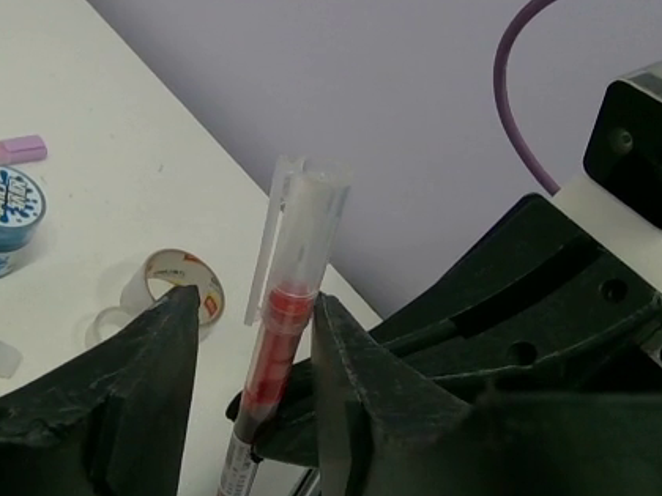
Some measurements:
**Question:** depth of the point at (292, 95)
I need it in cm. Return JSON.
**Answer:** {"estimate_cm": 77.6}

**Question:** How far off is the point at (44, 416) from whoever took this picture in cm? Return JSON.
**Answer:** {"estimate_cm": 7.0}

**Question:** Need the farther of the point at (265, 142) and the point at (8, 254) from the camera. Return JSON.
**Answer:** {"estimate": "point at (265, 142)"}

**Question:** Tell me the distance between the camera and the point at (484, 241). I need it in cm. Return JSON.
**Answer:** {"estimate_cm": 21.1}

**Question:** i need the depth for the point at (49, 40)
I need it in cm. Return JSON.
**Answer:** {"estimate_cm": 69.4}

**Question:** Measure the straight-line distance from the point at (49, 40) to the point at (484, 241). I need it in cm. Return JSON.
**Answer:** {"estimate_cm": 66.1}

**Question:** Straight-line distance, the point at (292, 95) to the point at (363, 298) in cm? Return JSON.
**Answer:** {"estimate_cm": 28.5}

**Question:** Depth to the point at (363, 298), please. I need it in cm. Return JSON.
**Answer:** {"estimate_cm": 84.7}

